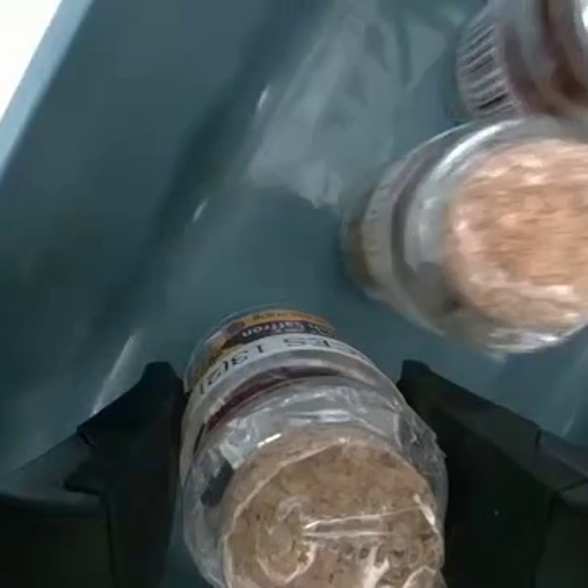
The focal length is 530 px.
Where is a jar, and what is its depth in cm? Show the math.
Position in the image: (497, 229)
Endpoints: (443, 334), (556, 123)
Apparent size = √((556 - 443)² + (334 - 123)²) = 239 px
Real size ≈ 3.6 cm
Distance = focal length × real size / apparent size = 530 × 3.6 / 239 = 8.0 cm
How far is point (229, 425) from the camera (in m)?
0.08
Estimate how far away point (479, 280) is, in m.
0.08
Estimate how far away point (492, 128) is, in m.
0.08
